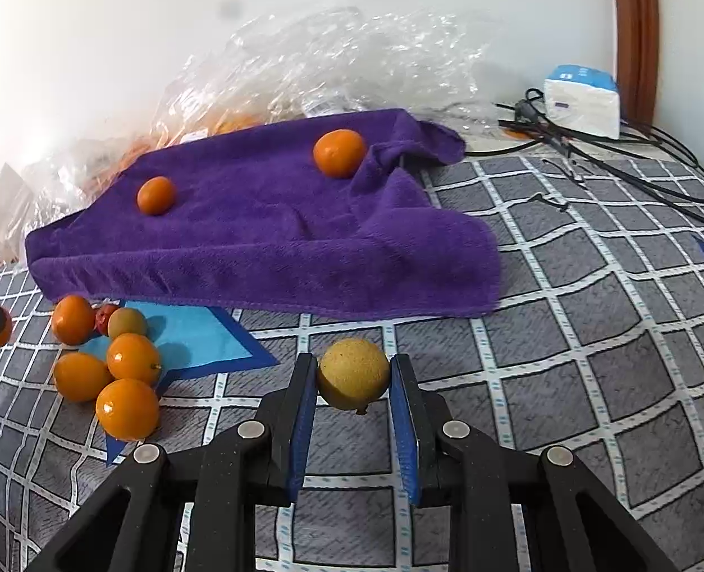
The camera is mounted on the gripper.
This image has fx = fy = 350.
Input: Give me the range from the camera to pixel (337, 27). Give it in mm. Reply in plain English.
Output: Pixel (337, 27) is at a depth of 345 millimetres.
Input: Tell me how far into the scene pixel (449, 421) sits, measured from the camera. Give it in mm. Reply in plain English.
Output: The estimated depth of pixel (449, 421) from the camera is 79 millimetres.
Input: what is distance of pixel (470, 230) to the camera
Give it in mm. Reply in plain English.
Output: The scene depth at pixel (470, 230) is 152 millimetres.
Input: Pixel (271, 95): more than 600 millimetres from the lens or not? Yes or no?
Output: no
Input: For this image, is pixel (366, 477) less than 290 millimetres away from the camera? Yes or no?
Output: yes
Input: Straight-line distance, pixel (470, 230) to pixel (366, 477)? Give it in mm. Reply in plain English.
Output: Taking depth into account, pixel (470, 230) and pixel (366, 477) are 115 millimetres apart.
